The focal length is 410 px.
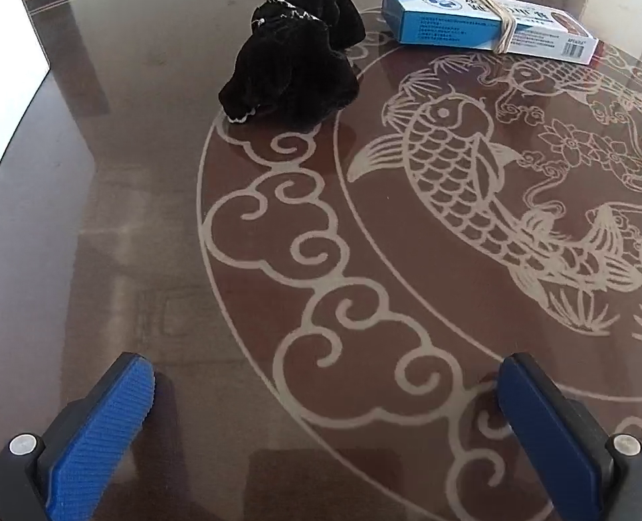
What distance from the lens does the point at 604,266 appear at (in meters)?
0.125

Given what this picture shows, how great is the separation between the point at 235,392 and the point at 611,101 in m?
0.244

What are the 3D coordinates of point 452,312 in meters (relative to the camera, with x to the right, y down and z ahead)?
(0.040, 0.016, 0.121)

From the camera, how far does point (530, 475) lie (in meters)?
0.094

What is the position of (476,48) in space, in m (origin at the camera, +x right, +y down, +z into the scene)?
(0.086, -0.116, 0.191)

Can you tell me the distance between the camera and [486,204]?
0.141m

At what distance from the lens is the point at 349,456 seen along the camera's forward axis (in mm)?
102

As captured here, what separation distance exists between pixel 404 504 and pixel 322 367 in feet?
0.151

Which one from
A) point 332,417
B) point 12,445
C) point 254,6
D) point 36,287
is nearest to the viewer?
point 12,445

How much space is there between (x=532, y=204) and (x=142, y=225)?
148 mm

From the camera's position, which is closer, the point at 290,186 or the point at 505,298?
the point at 505,298

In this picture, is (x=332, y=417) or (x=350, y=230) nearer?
(x=332, y=417)

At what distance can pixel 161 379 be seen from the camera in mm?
114

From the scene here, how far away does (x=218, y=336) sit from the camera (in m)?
0.121

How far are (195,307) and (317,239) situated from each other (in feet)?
0.151

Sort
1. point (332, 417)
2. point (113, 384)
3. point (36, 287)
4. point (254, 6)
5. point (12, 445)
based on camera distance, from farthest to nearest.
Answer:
point (254, 6) > point (36, 287) > point (332, 417) > point (113, 384) > point (12, 445)

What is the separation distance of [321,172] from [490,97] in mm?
96

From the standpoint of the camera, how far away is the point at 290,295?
0.419 feet

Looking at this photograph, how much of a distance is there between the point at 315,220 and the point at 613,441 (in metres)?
0.113

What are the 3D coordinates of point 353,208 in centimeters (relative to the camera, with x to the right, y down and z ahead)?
(1.2, -1.8, 14.2)

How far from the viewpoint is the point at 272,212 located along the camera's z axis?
144 mm

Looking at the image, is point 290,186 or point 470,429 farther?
point 290,186

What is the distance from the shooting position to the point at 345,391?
111 mm
